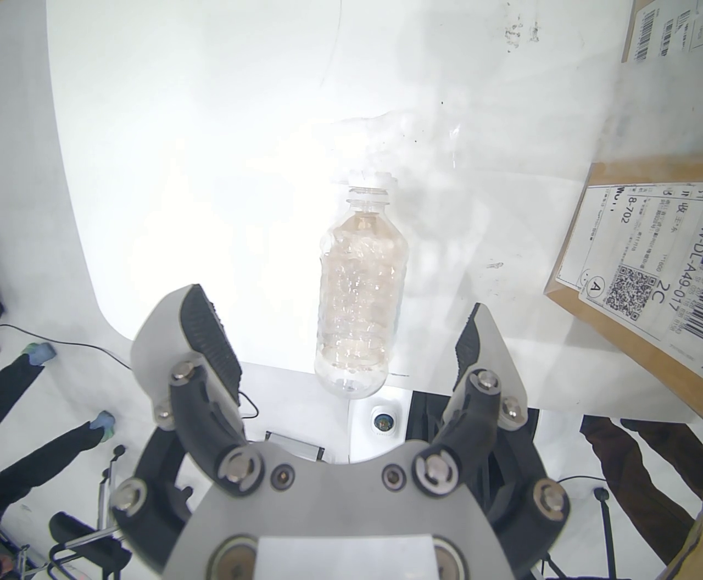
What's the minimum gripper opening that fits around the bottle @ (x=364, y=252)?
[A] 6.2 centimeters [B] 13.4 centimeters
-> A
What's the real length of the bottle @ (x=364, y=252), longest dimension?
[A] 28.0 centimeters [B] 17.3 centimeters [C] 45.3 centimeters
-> B
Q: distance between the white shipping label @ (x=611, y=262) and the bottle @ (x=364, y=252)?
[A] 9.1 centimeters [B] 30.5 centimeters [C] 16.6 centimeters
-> C
